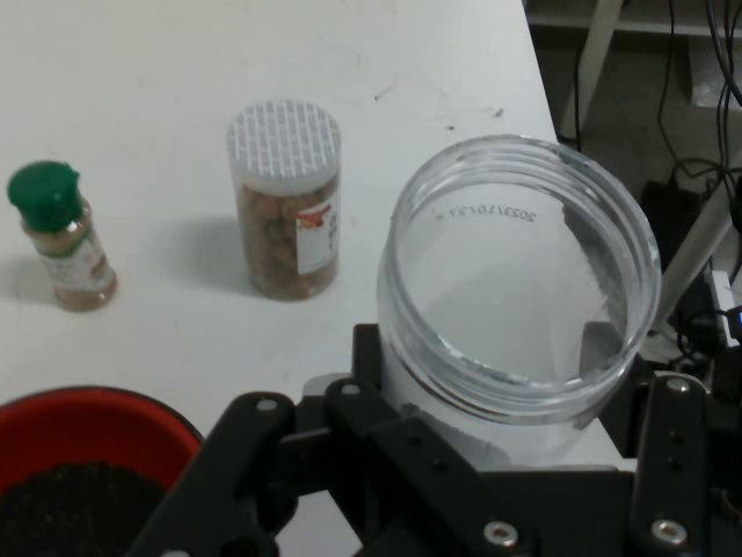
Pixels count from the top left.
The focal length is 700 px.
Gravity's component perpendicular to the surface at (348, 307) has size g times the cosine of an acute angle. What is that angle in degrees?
0°
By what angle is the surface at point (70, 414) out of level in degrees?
71°
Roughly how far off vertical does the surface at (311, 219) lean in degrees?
1°
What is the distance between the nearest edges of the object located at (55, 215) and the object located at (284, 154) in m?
0.082m
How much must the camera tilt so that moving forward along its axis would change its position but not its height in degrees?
53°
